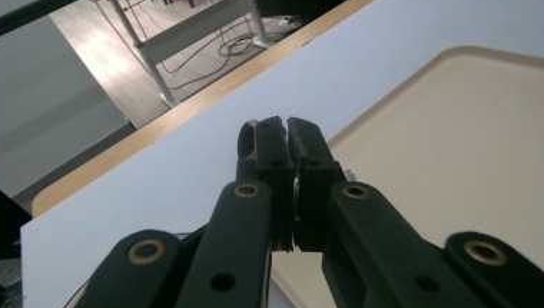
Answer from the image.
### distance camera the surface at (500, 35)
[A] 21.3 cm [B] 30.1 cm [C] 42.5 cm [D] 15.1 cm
[C]

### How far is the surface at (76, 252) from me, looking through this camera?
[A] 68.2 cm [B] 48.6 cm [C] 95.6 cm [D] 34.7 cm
[D]

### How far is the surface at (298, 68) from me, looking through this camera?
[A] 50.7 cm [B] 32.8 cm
[A]

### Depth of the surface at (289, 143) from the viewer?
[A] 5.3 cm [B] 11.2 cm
[B]

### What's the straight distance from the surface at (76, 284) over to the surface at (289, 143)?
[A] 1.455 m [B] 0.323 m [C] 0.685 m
[B]

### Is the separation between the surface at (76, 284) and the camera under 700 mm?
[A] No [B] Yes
[B]

